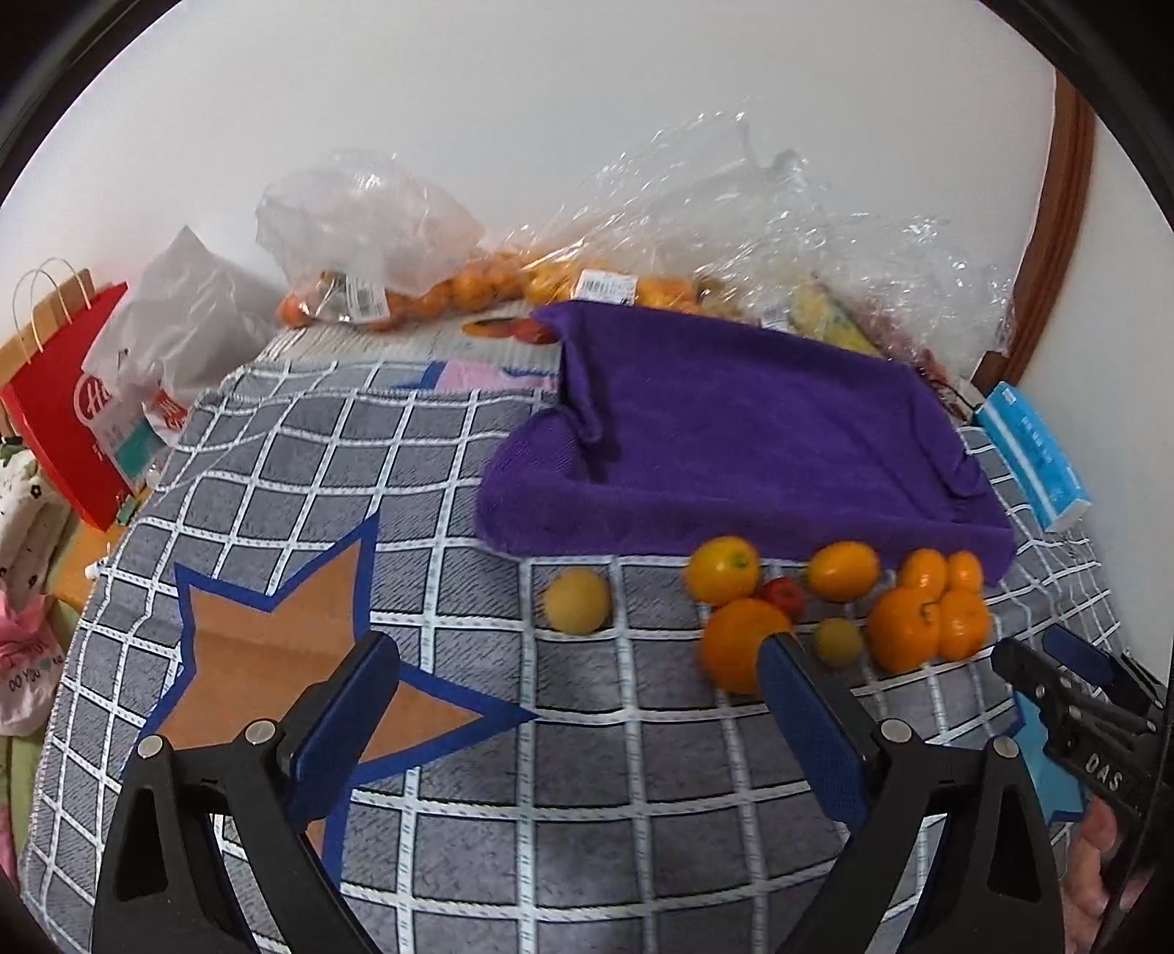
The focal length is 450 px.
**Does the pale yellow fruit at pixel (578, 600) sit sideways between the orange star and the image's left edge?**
no

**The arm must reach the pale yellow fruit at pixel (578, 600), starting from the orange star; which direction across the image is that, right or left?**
right

